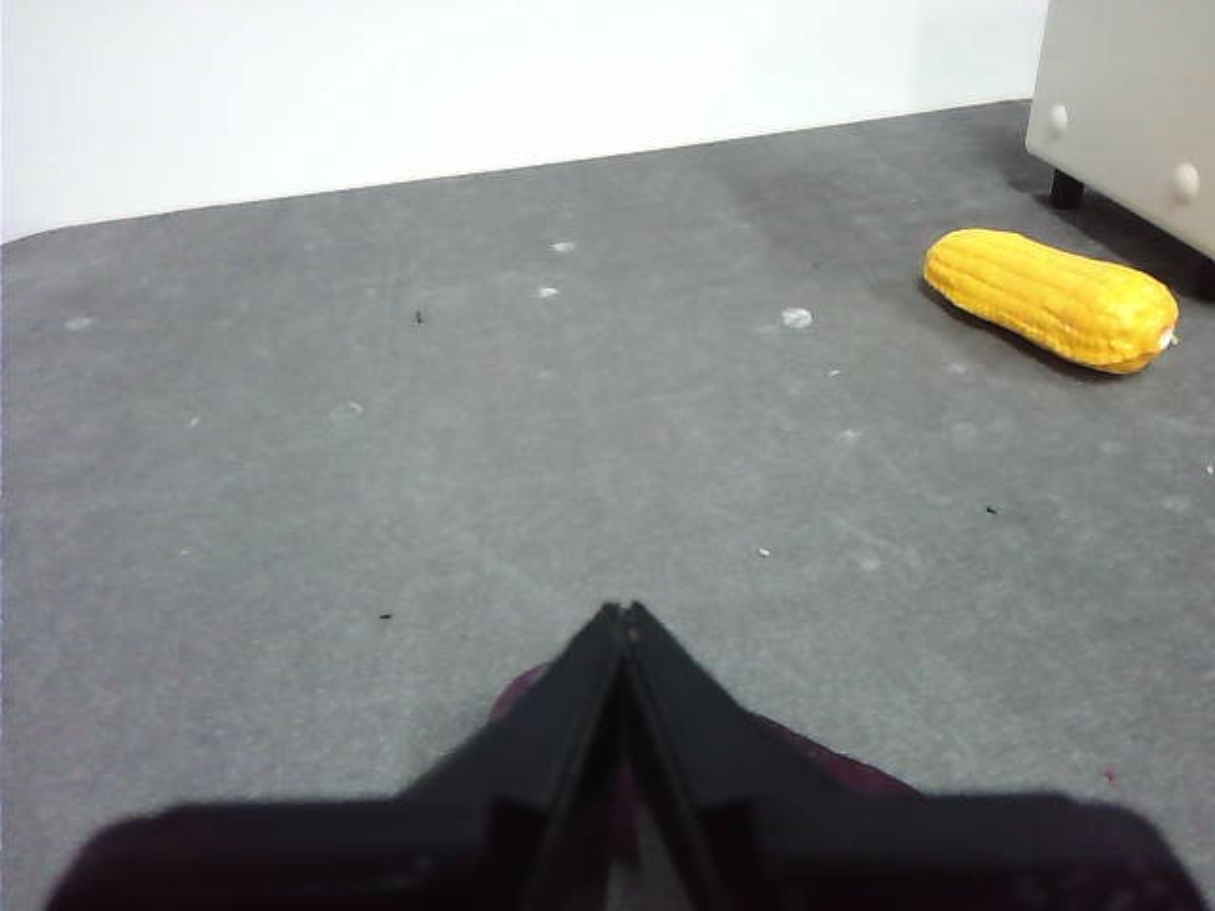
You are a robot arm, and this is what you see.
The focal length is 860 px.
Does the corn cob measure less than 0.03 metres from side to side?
no
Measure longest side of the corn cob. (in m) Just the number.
0.127
